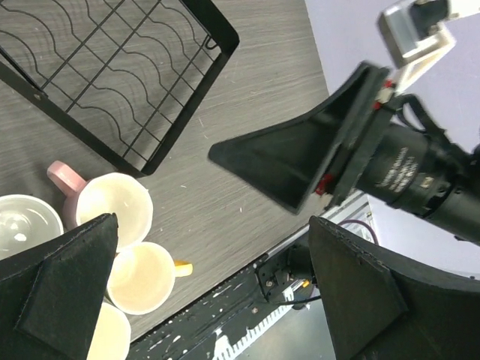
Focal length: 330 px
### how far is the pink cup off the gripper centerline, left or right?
left 11.0 cm

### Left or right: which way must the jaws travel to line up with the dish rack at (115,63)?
left

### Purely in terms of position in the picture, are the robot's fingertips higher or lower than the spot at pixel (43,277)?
higher

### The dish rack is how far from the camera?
44.4 cm

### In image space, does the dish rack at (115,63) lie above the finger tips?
yes

